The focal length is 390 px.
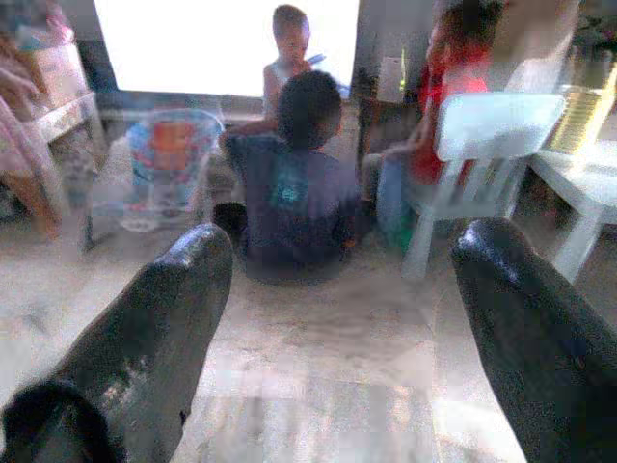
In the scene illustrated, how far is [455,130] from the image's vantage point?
101.6 centimetres

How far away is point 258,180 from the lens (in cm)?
106.1

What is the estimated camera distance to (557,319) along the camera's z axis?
0.215 feet

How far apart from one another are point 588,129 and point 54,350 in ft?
5.175

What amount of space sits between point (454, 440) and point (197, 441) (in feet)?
1.898

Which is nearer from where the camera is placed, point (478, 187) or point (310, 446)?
point (310, 446)

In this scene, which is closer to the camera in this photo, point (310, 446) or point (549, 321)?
point (549, 321)

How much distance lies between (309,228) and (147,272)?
102.9 cm

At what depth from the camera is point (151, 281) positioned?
0.069 m

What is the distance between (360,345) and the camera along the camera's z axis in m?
1.075

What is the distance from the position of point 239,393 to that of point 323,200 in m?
0.537

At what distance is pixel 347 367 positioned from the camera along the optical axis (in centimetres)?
102.0

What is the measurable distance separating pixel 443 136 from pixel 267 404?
2.649 feet

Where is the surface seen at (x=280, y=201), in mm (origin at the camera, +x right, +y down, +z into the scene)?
(-78, -77, 1062)

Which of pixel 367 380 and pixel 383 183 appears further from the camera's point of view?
pixel 383 183

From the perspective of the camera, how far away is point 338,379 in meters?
0.988

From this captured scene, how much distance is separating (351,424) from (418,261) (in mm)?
563

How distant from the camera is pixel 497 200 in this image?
1218 millimetres

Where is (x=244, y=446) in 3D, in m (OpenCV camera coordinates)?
(-0.141, 0.476, 0.854)

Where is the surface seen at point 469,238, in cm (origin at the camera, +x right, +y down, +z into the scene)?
(4.1, 0.2, 10.0)

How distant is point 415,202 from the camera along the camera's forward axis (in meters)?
1.213

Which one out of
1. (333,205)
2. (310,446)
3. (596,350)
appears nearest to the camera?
(596,350)

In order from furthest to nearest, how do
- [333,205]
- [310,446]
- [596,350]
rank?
1. [333,205]
2. [310,446]
3. [596,350]
